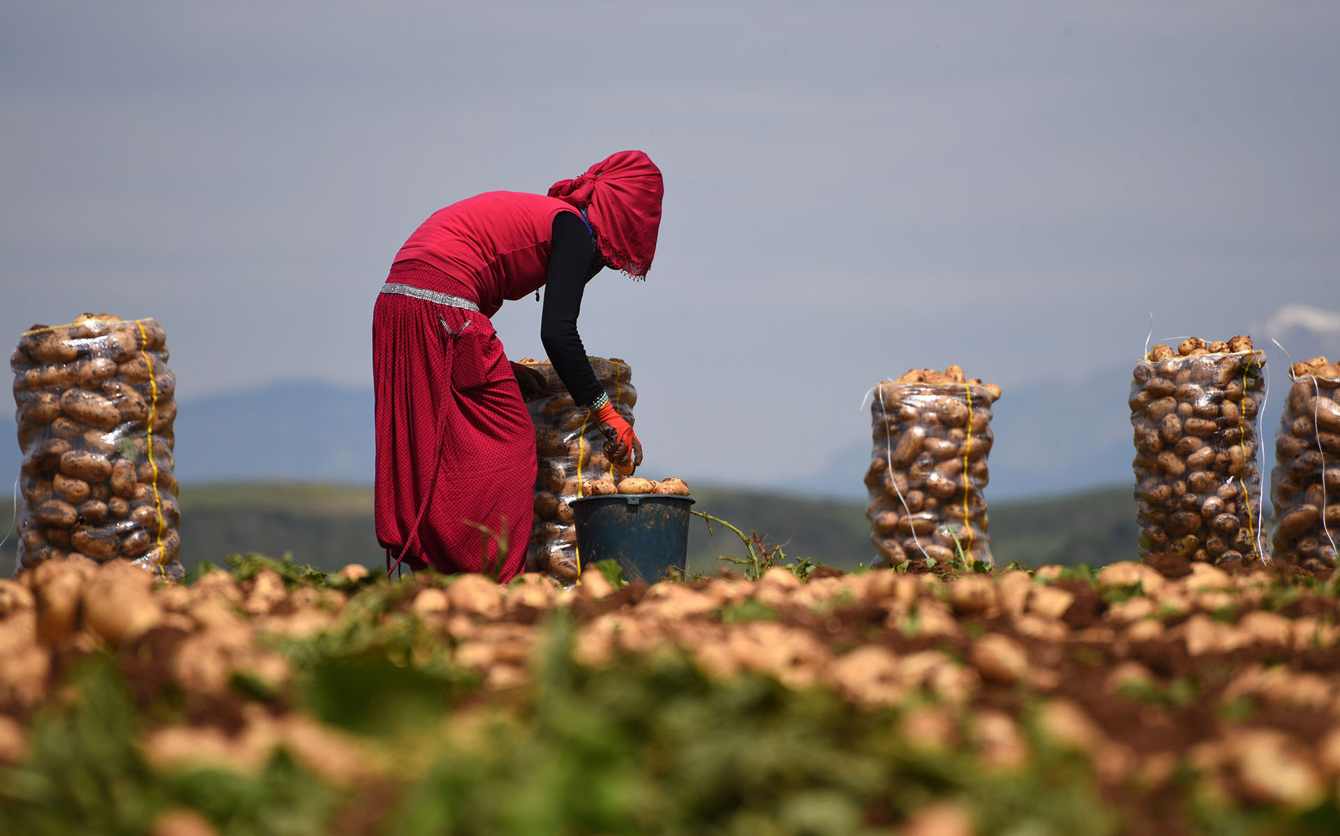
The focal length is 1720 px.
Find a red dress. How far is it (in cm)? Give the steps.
Position in the image: (458, 388)
Opposite edges: (442, 570), (472, 198)
Apparent size = √((472 - 442)² + (570 - 198)²) = 373 px
Real size ≈ 105.1 cm
Distance = focal length · real size / apparent size = 1720 · 105.1 / 373 = 484.6 cm
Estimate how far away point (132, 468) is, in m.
5.543
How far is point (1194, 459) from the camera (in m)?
6.097
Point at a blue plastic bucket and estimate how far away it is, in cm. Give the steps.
Position in the image: (634, 533)
Opposite edges: (574, 521), (687, 541)
Apparent size = √((687 - 574)² + (541 - 521)²) = 115 px
Real size ≈ 33.1 cm
Distance = focal length · real size / apparent size = 1720 · 33.1 / 115 = 495.1 cm
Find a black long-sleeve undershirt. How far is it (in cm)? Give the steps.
Position in the image: (569, 305)
Opposite edges: (567, 212), (578, 404)
Apparent size = √((578 - 567)² + (404 - 212)²) = 192 px
Real size ≈ 54.0 cm
Distance = focal length · real size / apparent size = 1720 · 54.0 / 192 = 483.8 cm
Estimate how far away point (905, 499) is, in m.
6.261
